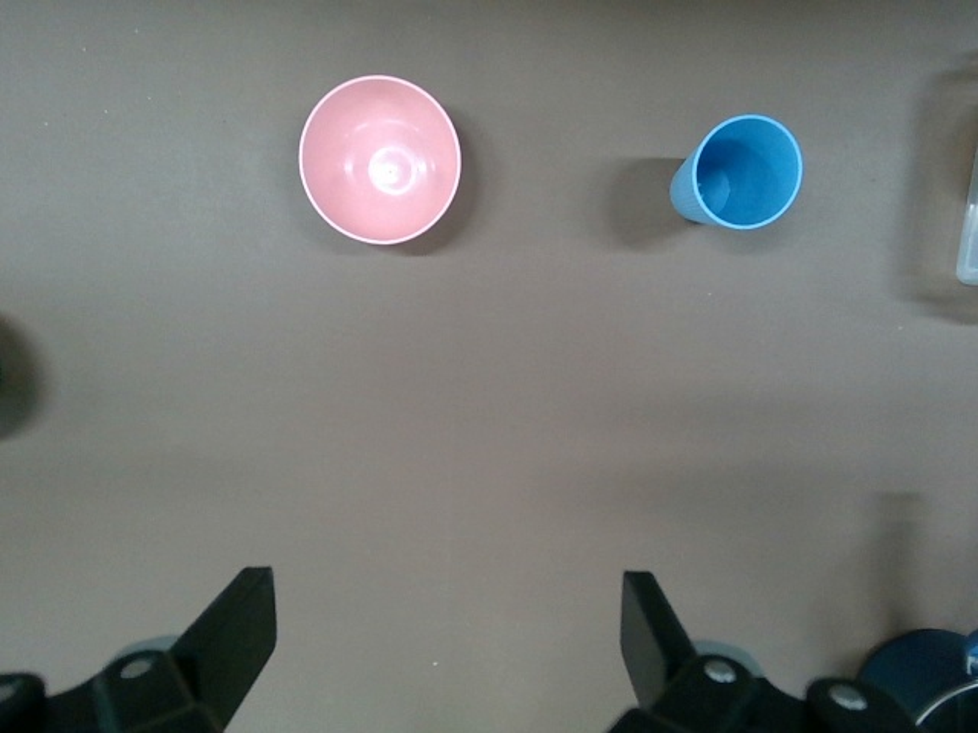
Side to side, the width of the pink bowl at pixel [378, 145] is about 13.5 centimeters.
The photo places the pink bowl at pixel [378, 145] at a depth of 52.5 centimeters.
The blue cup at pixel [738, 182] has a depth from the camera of 52.0 centimeters.
